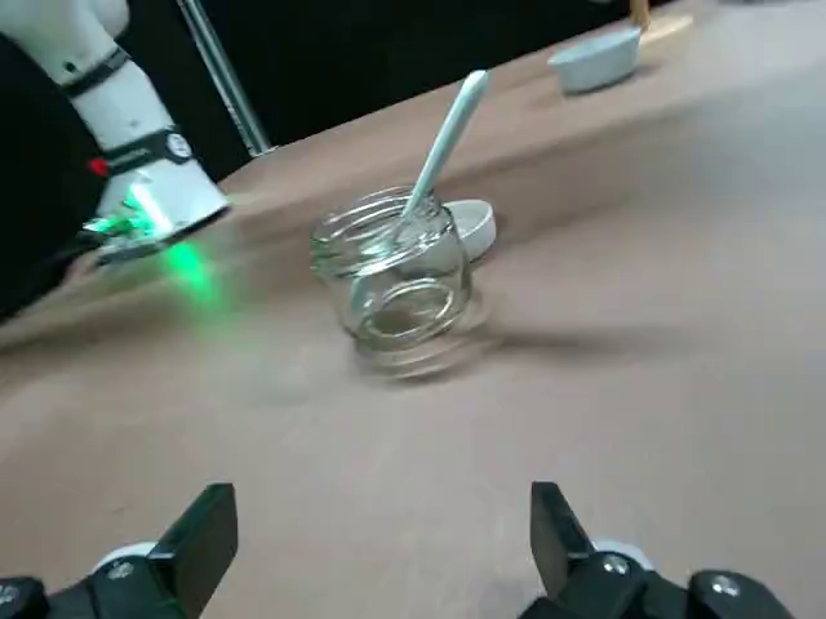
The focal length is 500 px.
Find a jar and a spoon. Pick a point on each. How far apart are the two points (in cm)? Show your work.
Jar: pixel (394, 271), depth ≈ 26.5 cm
Spoon: pixel (474, 84), depth ≈ 21.9 cm
Gap across the image ≈ 8.7 cm
Depth gap = 26.5 - 21.9 = 4.6 cm
Total distance = sqrt(gap across the image^2 + depth gap^2) = sqrt(8.7^2 + 4.6^2) = 9.8 cm
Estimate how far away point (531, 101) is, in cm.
73.7
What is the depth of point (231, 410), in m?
0.289
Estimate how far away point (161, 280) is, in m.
0.607
